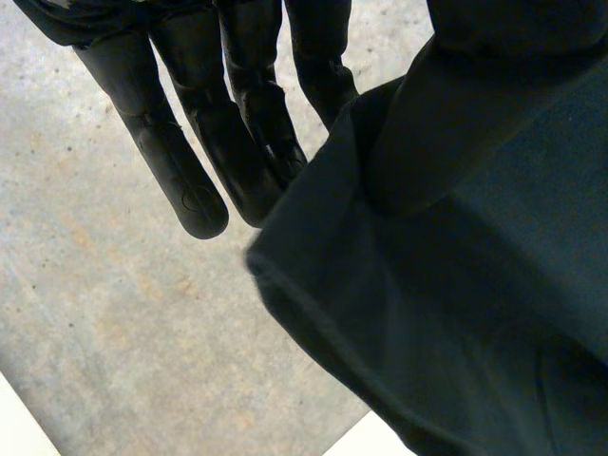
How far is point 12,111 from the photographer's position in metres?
0.684

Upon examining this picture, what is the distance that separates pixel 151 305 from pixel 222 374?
18.2 cm

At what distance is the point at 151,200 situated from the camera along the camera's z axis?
0.707 m

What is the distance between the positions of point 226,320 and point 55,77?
0.568 m

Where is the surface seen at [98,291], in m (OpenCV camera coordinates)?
(-0.372, 0.108, 0.667)

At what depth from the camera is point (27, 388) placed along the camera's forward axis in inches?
24.65

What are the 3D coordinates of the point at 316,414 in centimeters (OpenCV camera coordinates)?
(2.2, 34.7, 70.2)

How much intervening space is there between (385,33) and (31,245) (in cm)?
84.8

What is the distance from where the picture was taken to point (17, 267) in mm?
649

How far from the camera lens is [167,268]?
27.34 inches

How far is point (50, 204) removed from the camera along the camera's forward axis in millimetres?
674

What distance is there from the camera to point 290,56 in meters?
0.804

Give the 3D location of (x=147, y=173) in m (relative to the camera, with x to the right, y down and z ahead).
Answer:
(-0.302, -0.111, 0.713)

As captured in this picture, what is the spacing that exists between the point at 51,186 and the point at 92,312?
0.796 ft

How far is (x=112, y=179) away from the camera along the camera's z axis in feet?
2.294

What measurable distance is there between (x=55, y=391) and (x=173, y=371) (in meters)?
0.194

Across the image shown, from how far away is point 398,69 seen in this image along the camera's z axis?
0.843m

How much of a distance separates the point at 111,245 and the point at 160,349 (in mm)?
209
